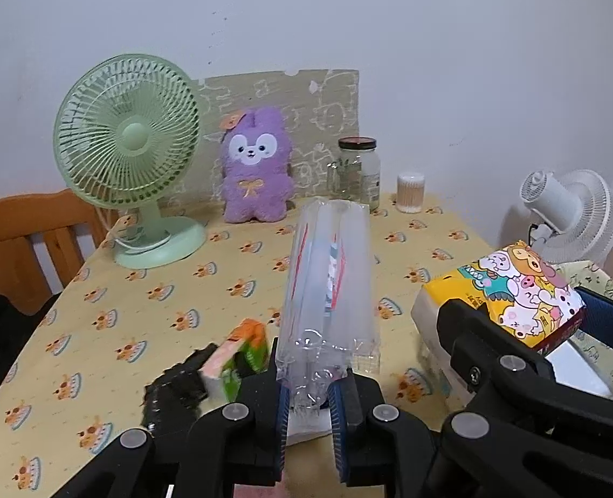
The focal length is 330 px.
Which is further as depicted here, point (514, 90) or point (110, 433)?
point (514, 90)

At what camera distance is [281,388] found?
0.084 meters

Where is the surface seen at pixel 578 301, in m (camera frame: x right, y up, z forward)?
(0.123, -0.022, 0.111)

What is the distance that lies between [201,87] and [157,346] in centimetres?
51.3

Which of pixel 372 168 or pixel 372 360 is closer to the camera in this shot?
pixel 372 360

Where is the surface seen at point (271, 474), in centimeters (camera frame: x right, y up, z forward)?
(-0.8, -4.9, 6.1)

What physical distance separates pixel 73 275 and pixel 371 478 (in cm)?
88.7

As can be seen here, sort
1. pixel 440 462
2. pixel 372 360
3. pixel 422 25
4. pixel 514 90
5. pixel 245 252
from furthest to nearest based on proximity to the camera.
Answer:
pixel 514 90 > pixel 422 25 > pixel 245 252 > pixel 372 360 > pixel 440 462

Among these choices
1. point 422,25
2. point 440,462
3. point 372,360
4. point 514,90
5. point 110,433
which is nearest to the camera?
point 440,462

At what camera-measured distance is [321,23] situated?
0.563m

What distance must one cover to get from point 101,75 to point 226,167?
31.4 centimetres

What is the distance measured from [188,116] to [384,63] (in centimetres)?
43.4

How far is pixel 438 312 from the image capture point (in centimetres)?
11.6

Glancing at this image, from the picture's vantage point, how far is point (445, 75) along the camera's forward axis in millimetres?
632

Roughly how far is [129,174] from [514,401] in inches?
17.89

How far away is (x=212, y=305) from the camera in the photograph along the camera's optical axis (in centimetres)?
39.8

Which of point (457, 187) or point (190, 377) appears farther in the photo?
point (457, 187)

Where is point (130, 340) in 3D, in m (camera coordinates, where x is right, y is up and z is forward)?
(-0.205, -0.105, 0.339)

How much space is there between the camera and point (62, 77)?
0.515 metres

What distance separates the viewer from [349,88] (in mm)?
635

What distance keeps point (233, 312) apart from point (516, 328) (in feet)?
1.080

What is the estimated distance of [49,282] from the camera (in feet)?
2.367

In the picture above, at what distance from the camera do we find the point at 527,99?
2.174 ft
